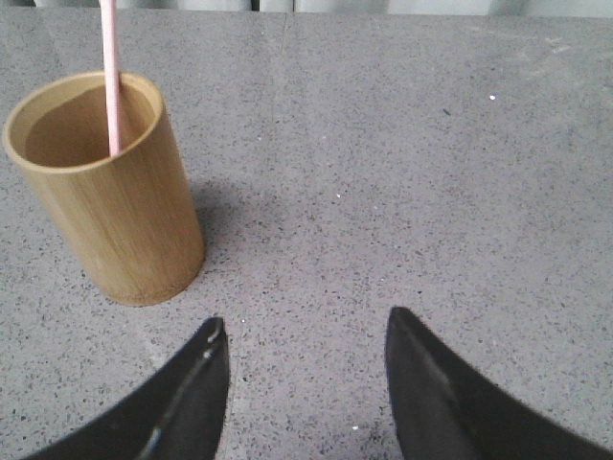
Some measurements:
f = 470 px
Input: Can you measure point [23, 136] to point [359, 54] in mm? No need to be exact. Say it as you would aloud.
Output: Three hundred seventy-one millimetres
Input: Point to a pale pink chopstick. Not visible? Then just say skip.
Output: [111, 78]
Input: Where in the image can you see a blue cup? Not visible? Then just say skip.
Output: skip
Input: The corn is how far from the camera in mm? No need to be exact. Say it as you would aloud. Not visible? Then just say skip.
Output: skip
